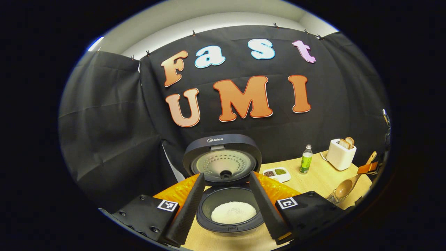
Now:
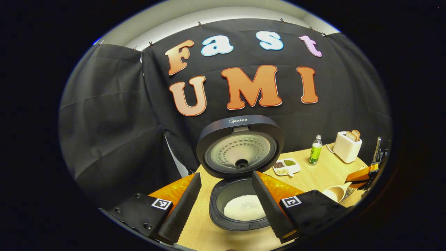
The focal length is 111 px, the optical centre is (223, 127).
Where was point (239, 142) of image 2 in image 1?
[220, 157]
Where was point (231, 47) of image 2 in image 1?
[223, 58]
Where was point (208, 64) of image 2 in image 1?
[202, 76]
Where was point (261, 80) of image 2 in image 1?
[252, 91]
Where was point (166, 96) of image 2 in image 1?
[163, 106]
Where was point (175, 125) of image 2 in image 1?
[172, 135]
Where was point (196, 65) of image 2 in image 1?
[190, 77]
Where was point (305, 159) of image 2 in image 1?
[297, 167]
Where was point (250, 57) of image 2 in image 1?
[241, 68]
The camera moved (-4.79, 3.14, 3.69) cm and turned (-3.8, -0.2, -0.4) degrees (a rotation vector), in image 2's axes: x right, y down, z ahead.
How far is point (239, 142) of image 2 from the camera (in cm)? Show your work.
Same point in image 1: (220, 157)
Lens distortion: too large to triangulate
Depth by eye: about 26.2 cm
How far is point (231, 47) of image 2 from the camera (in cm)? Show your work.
Same point in image 1: (223, 58)
Lens distortion: too large to triangulate
Depth by eye: about 58.0 cm
